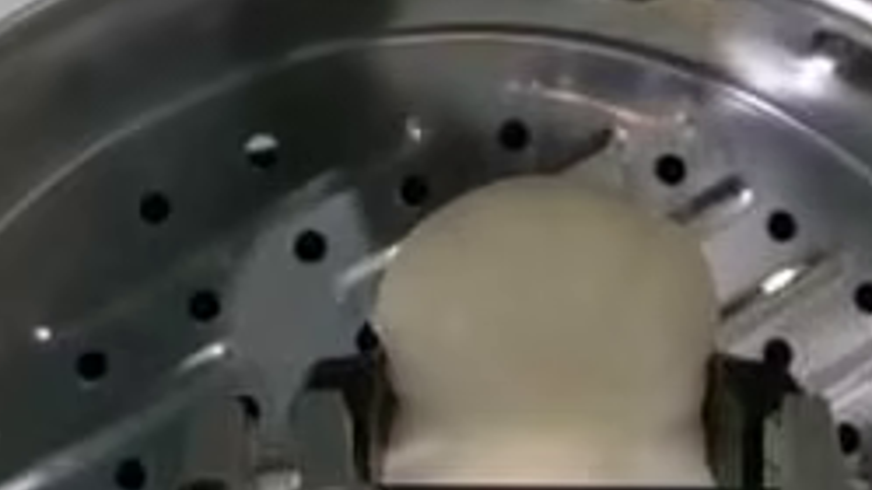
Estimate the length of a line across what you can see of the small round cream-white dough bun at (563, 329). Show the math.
Real size ~ 6.5 cm
Opposite edges: (376, 329), (716, 329)
Size in pixels = 716 - 376 = 340 px
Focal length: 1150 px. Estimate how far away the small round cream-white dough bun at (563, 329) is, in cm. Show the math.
Depth = focal length * real size / size in pixels = 1150 * 6.5 / 340 = 22.0 cm
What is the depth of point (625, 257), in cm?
21.8
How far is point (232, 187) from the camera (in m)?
0.239
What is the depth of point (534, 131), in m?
0.246
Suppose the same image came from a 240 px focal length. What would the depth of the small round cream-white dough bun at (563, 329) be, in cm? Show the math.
Depth = focal length * real size / size in pixels = 240 * 6.5 / 340 = 4.6 cm
